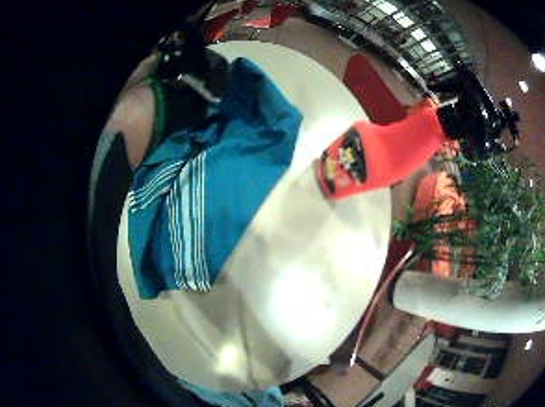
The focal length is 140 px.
How much distance separates the camera from the surface at (x=269, y=119)?
[A] 46 centimetres [B] 9 centimetres [C] 4 centimetres [D] 21 centimetres
Answer:
[D] 21 centimetres
Not the pixel distance, the real one: how far is the surface at (x=221, y=204) from the surface at (x=266, y=259)?
[A] 12 centimetres [B] 3 centimetres [C] 6 centimetres
Answer:
[A] 12 centimetres
What distance separates the surface at (x=236, y=202) from the surface at (x=286, y=333)?
[A] 18 centimetres [B] 11 centimetres [C] 28 centimetres
Answer:
[C] 28 centimetres
What is the distance between the camera and the surface at (x=236, y=202)?
[A] 23 centimetres [B] 47 centimetres [C] 12 centimetres
Answer:
[A] 23 centimetres
Checking: how far is the surface at (x=206, y=291) from my camera right now?
[A] 22 centimetres [B] 4 centimetres [C] 12 centimetres [D] 7 centimetres
Answer:
[A] 22 centimetres
What is the true 3D distance from the surface at (x=269, y=119) to the surface at (x=206, y=291)?
[A] 49 centimetres [B] 19 centimetres [C] 31 centimetres
Answer:
[C] 31 centimetres
